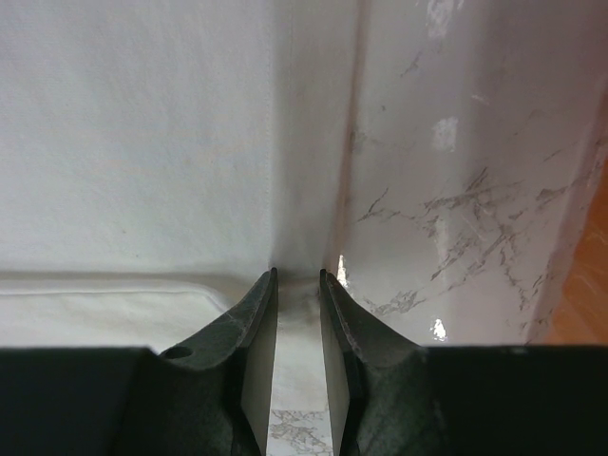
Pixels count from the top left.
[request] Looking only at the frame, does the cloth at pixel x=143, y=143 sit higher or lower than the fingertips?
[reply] higher
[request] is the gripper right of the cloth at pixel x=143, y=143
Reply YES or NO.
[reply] YES
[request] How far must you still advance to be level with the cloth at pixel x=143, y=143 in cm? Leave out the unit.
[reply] 1.8
